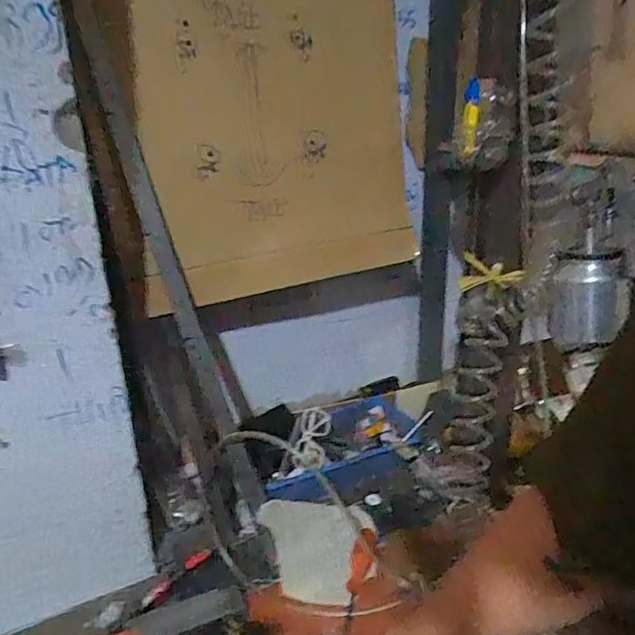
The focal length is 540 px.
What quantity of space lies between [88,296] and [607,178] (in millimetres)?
646

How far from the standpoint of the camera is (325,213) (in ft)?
3.071

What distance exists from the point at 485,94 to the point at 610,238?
263mm

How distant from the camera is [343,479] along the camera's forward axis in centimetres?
92.7

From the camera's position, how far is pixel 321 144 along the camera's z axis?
0.861 m

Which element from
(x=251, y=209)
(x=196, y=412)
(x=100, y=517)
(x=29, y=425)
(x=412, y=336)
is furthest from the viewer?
(x=412, y=336)

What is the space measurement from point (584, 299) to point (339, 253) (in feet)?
1.408

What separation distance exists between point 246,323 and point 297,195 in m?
0.241

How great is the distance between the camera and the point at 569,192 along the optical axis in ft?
2.383

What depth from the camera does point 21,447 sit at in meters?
0.653

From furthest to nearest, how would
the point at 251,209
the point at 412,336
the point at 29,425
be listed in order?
the point at 412,336
the point at 251,209
the point at 29,425

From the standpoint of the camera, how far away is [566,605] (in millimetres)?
391

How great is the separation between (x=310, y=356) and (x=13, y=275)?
576 mm

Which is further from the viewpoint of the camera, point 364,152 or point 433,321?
point 433,321

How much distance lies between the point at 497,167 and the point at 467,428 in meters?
0.502

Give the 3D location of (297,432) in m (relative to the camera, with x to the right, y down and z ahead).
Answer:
(-0.036, 0.214, 1.000)

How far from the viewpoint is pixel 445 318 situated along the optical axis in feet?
3.782

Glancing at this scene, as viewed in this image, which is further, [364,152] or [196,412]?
[364,152]

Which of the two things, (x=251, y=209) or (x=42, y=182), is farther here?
(x=251, y=209)

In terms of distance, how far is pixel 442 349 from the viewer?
115.9 centimetres

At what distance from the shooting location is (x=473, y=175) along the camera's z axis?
77.8 cm

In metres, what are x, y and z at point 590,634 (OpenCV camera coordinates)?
(0.205, 0.237, 0.403)

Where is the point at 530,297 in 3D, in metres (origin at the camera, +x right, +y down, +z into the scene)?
(0.312, -0.030, 0.790)
